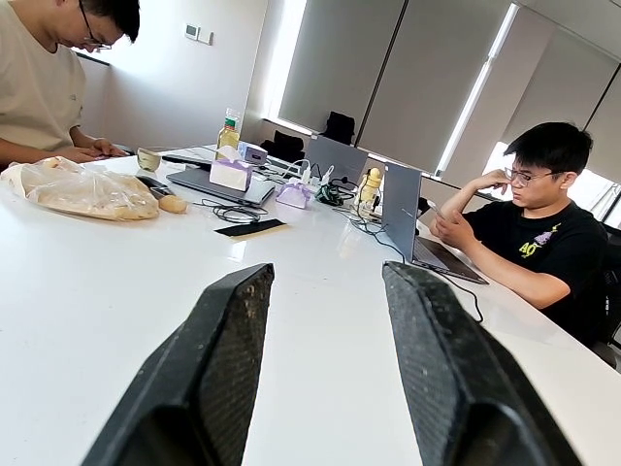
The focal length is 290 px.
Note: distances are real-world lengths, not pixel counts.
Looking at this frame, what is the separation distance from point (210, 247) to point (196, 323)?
1.466 ft

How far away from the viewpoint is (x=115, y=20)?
0.80m

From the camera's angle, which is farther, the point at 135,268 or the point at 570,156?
the point at 570,156

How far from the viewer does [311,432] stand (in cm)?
24.0

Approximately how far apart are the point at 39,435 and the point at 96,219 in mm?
356

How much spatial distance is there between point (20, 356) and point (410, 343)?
289mm

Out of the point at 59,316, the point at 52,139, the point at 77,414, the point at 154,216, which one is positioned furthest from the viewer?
the point at 52,139

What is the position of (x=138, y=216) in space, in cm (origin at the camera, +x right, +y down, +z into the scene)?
(-29.7, -5.8, 48.2)

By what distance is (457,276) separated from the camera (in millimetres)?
787

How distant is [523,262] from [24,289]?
1126 mm

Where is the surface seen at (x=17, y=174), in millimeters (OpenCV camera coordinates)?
(-423, -109, 407)

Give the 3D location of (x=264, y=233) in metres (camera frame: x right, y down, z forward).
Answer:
(-0.118, -0.040, 0.623)

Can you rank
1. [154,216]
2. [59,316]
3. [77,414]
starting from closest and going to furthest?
1. [77,414]
2. [59,316]
3. [154,216]

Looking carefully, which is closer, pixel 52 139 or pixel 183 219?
pixel 183 219

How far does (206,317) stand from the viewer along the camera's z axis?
2.53 inches

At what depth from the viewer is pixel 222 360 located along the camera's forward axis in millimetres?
60

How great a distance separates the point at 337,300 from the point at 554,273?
0.73 metres

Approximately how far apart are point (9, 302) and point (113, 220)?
22.9 cm

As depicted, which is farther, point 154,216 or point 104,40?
point 104,40

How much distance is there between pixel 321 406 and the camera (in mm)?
265

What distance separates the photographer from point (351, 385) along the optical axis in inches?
11.84

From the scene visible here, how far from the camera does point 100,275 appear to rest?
1.087 ft

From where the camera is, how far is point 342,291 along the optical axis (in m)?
0.49
